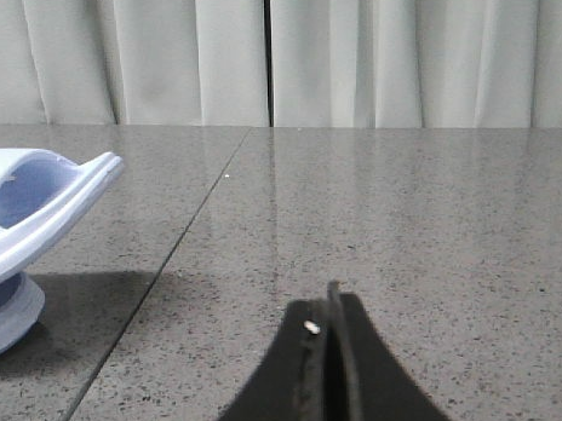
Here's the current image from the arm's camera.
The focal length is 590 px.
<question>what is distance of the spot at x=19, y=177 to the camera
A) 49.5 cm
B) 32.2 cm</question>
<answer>B)</answer>
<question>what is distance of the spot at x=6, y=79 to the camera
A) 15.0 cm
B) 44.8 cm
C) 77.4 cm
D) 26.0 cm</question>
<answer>C)</answer>
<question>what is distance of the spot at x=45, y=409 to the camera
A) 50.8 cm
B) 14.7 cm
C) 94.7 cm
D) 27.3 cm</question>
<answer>D)</answer>
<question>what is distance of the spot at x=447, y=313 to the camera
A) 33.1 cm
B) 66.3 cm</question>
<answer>A)</answer>
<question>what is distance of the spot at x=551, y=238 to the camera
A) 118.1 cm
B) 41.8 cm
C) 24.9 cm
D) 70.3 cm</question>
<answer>B)</answer>
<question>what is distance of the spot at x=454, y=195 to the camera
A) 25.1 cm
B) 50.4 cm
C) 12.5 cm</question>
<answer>B)</answer>
